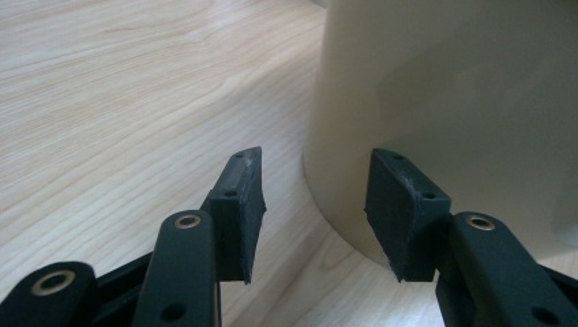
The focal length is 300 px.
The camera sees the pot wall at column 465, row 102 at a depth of 77 millimeters.
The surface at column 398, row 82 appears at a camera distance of 86 millimeters.
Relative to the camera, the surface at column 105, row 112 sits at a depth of 176 millimeters.
